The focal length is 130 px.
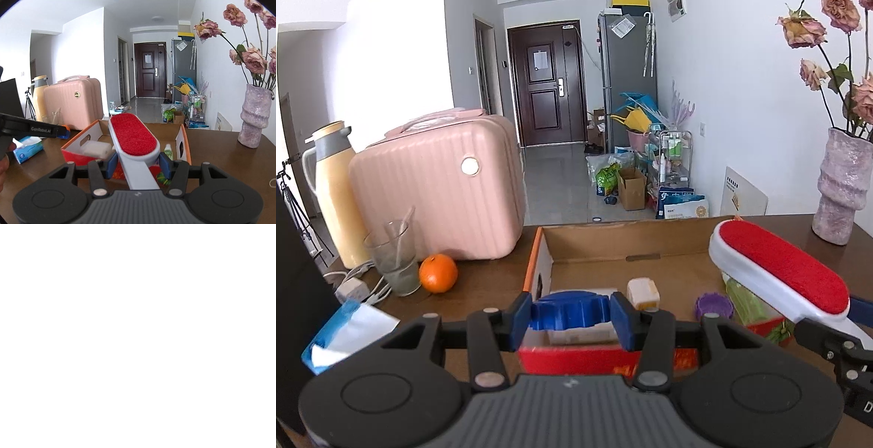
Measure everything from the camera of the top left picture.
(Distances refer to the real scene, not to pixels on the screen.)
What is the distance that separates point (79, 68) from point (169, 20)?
304.4 centimetres

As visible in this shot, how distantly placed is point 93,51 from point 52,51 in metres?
1.588

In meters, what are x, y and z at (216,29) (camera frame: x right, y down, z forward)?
(0.210, -0.257, 0.225)

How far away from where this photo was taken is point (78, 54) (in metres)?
2.583

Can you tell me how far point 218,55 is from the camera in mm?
1150

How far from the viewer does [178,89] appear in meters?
2.632

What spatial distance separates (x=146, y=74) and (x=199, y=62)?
261.6 centimetres

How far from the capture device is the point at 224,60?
101.0cm

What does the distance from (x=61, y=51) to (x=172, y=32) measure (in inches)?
146.41

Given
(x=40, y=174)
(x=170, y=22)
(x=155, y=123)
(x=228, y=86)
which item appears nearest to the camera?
(x=40, y=174)

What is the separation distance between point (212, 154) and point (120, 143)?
0.367 meters

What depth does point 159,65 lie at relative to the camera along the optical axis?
4360 mm

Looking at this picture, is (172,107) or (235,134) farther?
(172,107)

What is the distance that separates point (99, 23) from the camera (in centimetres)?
216.8

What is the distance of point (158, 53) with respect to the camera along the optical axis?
13.734ft

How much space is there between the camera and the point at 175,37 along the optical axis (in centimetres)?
241.5

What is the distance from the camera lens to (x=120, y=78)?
3631 millimetres

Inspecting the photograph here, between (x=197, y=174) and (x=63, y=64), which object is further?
(x=63, y=64)

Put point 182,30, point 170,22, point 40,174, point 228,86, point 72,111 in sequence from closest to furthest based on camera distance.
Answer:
point 40,174 → point 72,111 → point 228,86 → point 182,30 → point 170,22

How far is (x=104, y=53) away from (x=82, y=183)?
289.2 centimetres

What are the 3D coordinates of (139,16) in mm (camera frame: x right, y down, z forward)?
(16, -3129, 2732)

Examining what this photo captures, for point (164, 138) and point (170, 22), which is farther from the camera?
point (170, 22)

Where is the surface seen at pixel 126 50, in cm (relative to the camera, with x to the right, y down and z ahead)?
(-40.1, -248.6, 375.0)
